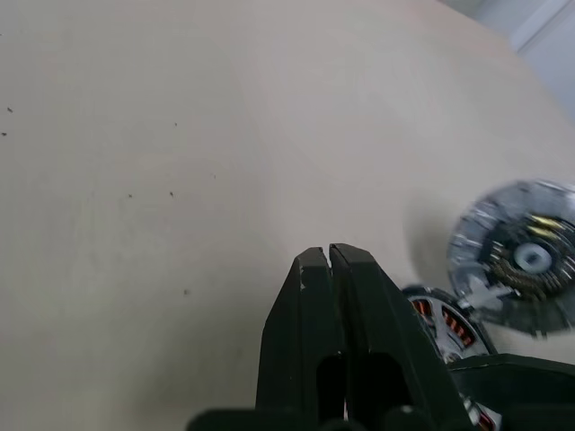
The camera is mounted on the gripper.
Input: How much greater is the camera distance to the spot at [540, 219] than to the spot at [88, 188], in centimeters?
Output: roughly 3.3 centimeters
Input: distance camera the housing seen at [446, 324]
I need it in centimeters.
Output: roughly 19.7 centimeters
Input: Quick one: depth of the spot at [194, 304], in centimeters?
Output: roughly 16.0 centimeters
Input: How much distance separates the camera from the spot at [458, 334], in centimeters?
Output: roughly 19.7 centimeters
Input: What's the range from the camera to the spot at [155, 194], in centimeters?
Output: roughly 18.0 centimeters
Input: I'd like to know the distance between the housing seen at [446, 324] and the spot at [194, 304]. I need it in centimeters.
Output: roughly 13.7 centimeters
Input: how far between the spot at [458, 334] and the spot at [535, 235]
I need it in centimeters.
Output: roughly 7.1 centimeters
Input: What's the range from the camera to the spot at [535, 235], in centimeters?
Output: roughly 19.9 centimeters
